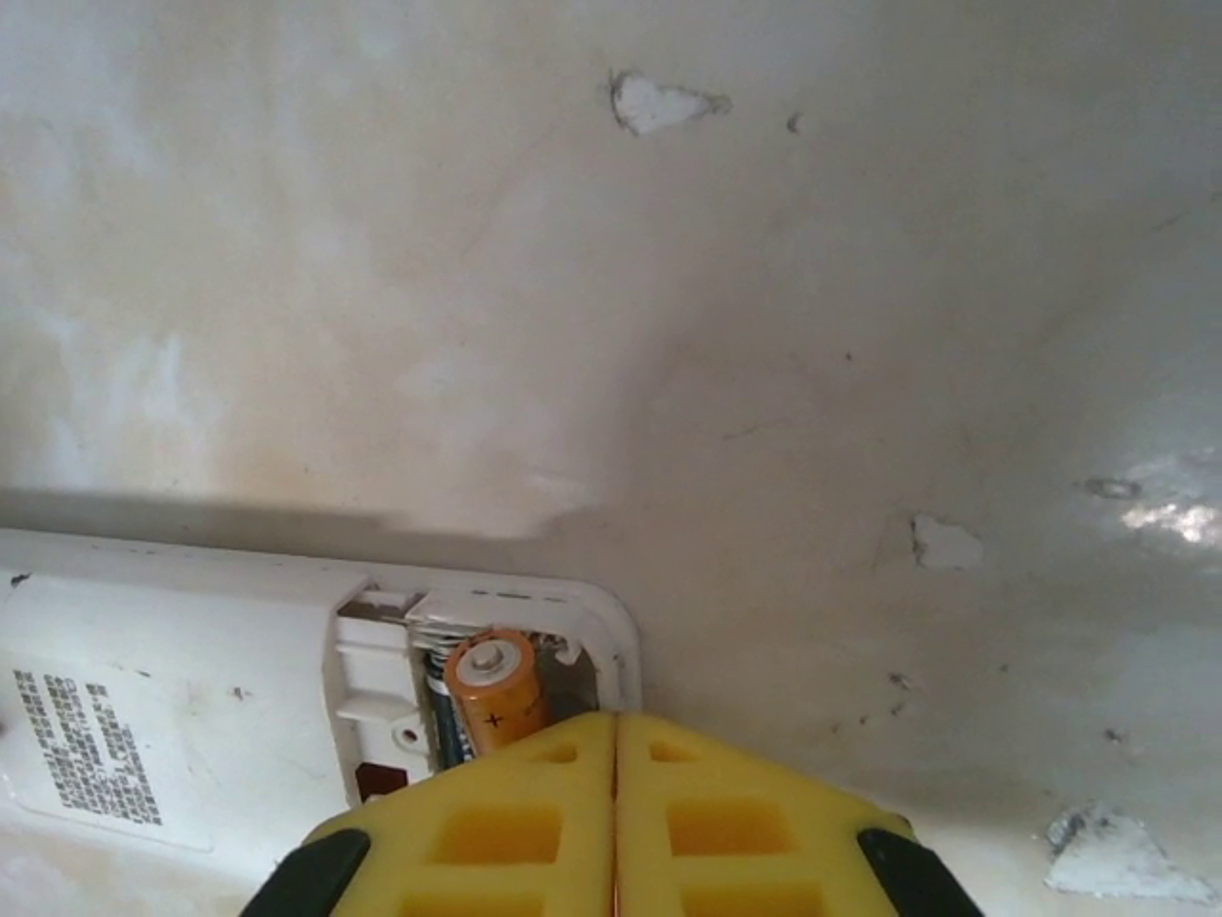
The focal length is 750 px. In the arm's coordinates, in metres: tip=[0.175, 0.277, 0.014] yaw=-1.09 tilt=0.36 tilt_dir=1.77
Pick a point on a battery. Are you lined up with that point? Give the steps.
Battery: pixel (493, 686)
Where the gripper would land: (635, 713)
Gap right in the image: about -0.011 m
Gap up in the image: about 0.014 m
Image right, in the arm's axes = (cos(yaw), sin(yaw)) = (cos(-1.09), sin(-1.09)) = (0.462, -0.887)
Image up, in the arm's axes = (-sin(yaw), cos(yaw)) = (0.887, 0.462)
Move = gap right * image right + gap up * image up = -0.011 * (0.462, -0.887) + 0.014 * (0.887, 0.462) = (0.007, 0.016) m
Target = tip + move = (0.175, 0.277) + (0.007, 0.016) = (0.182, 0.293) m
Distance to move = sqrt(0.007^2 + 0.016^2) = 0.017 m
Lined up (within 0.02 m)? 0.017 < 0.02, so yes
